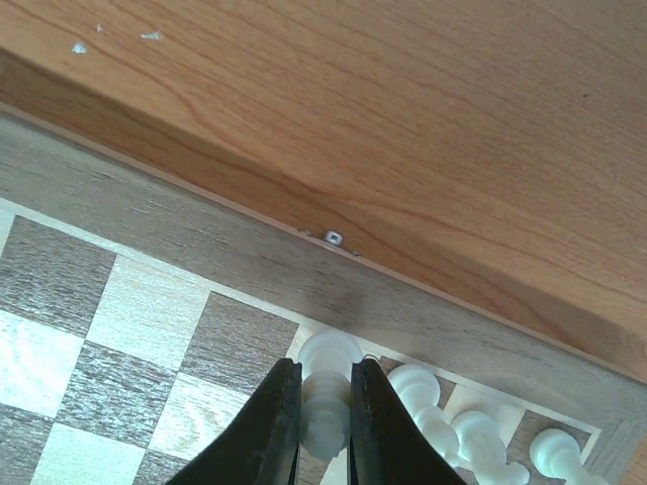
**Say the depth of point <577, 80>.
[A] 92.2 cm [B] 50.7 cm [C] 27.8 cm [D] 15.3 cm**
D

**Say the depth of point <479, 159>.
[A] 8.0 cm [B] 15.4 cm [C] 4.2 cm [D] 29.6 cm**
B

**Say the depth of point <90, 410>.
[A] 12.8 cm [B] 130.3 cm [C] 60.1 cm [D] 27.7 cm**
A

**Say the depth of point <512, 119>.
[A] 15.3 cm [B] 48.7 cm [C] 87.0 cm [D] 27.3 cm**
A

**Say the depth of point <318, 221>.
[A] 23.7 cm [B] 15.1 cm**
B

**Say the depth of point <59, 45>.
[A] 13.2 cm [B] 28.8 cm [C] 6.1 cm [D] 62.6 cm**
A

